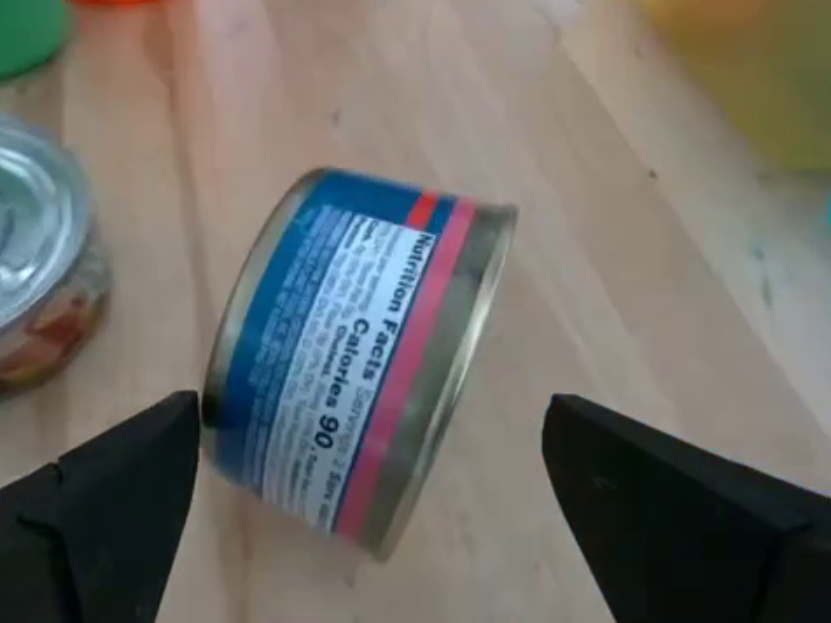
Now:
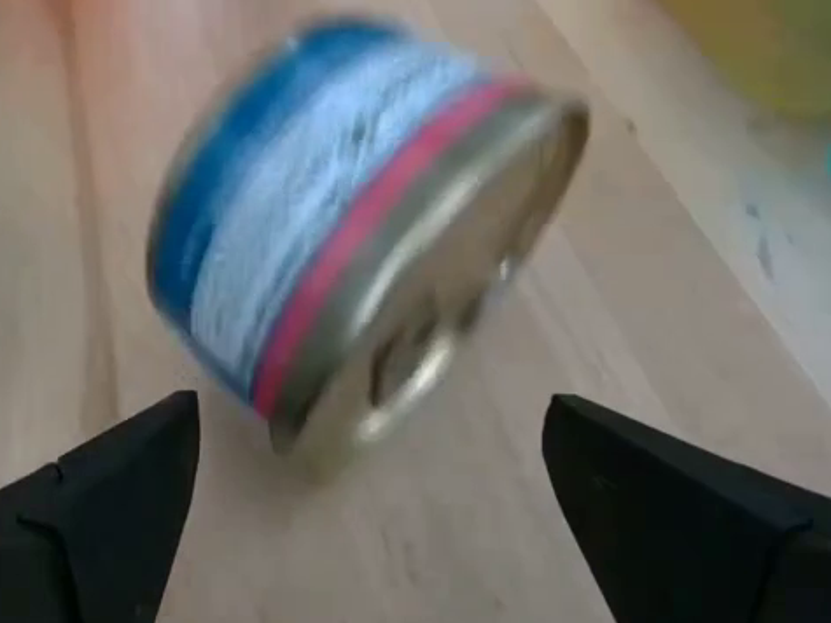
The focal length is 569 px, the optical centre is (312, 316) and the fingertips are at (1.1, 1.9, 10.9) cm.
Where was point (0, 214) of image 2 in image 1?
[124, 226]
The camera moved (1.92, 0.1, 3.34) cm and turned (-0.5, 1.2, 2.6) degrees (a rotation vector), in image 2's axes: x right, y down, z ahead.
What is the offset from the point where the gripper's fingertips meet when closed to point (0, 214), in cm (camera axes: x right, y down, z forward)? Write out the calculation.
In image 1: (124, 226)
Lens distortion: small
Without the rotation = (124, 226) rotated by (0.5, -1.2, -2.6) degrees = (106, 229)
Disparity in x = 106 - 0 = 106 px
Pixels from centre = 106 - 312 = -206 px
Depth = (focal length × move right - pixels from centre × move ahead) / disparity = (569 × 1.92 - (-206) × 3.34) / 106 = (1092.48 - (-688.04)) / 106 = 1780.52 / 106 = 16.8 cm
Right of the camera = (x - centre x) × depth / focal length = (0 - 312) × 16.8 / 569 = -9.2 cm
Down from the camera = (y - centre y) × depth / focal length = (214 - 316) × 16.8 / 569 = -3.0 cm
From the fingertips = (right, down, depth) - fingertips = (-9.2, -3.0, 16.8) - (1.1, 1.9, 10.9) = (-10.3, -4.9, 5.9) cm
Between the fingers? no
